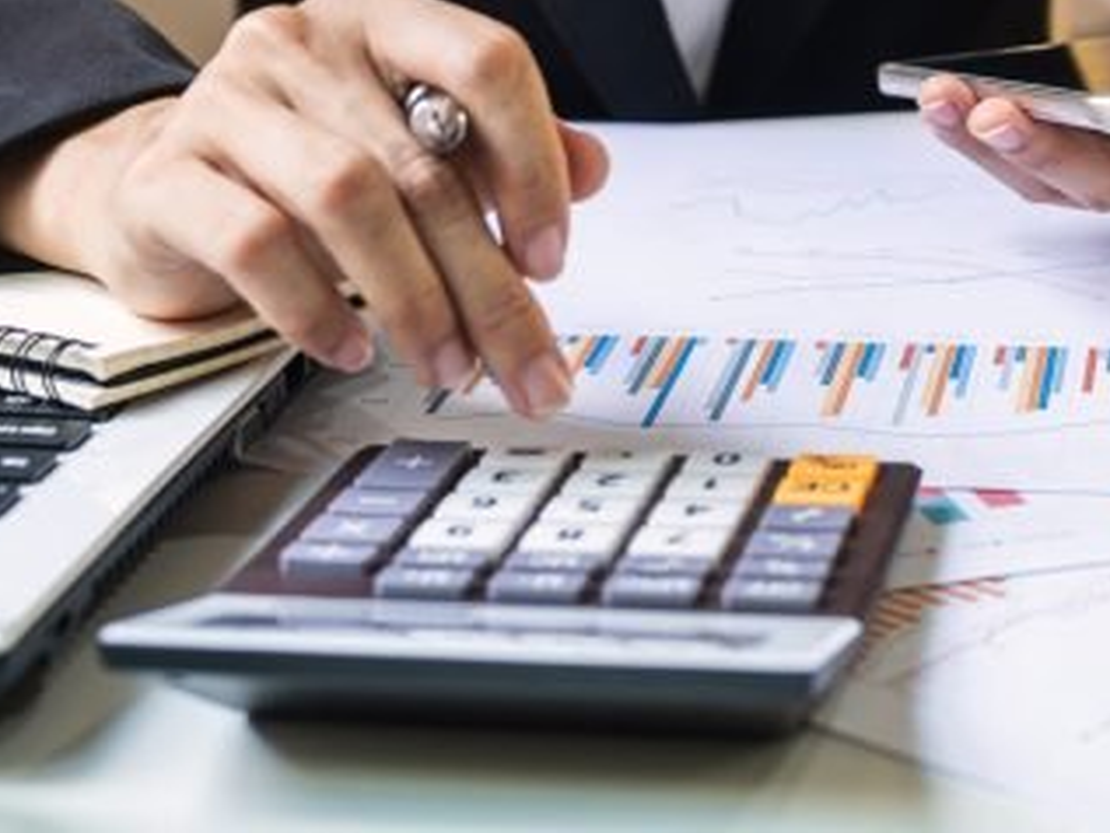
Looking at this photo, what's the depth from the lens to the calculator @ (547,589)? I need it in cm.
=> 69.4 centimetres.
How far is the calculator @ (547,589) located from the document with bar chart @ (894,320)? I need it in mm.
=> 228 millimetres.
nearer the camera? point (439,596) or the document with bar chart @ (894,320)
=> Point (439,596).
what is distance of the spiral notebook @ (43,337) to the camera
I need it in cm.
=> 82.3 centimetres.
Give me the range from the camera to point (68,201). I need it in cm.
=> 89.0 centimetres.
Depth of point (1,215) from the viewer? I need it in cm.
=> 91.5 centimetres.
